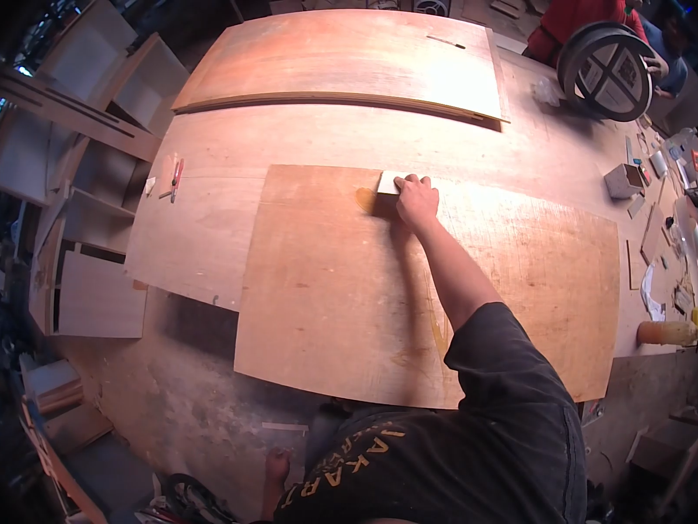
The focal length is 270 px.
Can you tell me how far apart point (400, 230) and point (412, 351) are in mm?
301

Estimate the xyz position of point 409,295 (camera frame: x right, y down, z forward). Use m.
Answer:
(0.148, 0.082, 0.640)

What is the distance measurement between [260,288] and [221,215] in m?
0.27

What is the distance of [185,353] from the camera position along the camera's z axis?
1530 millimetres

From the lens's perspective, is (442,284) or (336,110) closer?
(442,284)

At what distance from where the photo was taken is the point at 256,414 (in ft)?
4.68

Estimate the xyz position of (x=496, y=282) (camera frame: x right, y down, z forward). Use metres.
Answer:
(0.380, 0.053, 0.620)

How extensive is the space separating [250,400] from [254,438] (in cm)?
28.2

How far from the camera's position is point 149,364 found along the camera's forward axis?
1532 millimetres

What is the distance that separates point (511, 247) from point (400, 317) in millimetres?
355

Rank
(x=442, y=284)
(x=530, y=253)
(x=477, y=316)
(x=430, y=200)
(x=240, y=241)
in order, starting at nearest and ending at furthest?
(x=477, y=316)
(x=442, y=284)
(x=430, y=200)
(x=530, y=253)
(x=240, y=241)

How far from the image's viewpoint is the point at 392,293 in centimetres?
64.2

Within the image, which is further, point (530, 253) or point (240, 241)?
point (240, 241)

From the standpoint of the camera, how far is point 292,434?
1367 millimetres

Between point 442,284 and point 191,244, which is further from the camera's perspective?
point 191,244

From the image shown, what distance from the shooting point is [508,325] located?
304mm

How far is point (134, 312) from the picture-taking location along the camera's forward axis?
5.159 ft

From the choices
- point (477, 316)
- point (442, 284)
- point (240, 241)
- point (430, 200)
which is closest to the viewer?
point (477, 316)

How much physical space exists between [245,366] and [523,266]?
802 mm

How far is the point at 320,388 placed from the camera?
0.63 m

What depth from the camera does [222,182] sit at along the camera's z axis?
0.78 metres

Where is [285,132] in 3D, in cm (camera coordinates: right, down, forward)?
(-20.4, -40.9, 76.9)

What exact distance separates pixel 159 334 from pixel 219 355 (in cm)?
56.5
